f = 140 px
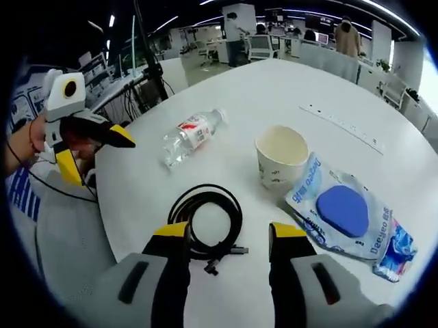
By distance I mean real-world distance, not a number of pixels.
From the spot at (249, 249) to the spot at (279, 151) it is 0.146 metres.
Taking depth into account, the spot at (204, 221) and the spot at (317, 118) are 0.363 metres apart.
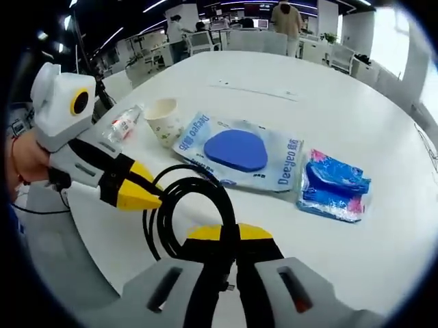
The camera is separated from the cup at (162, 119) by 0.212 metres.
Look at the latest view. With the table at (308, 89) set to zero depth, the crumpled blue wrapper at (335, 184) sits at -0.217 metres.
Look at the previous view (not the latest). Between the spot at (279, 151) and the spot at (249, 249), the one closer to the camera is the spot at (249, 249).
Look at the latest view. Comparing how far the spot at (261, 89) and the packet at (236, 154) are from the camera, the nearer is the packet at (236, 154).
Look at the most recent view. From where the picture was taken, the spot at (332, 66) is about 1.816 metres away.
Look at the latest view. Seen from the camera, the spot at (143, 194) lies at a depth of 0.118 metres.
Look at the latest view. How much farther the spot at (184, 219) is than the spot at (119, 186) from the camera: 0.084 metres.
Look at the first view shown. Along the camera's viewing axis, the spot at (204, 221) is 0.201 metres out.
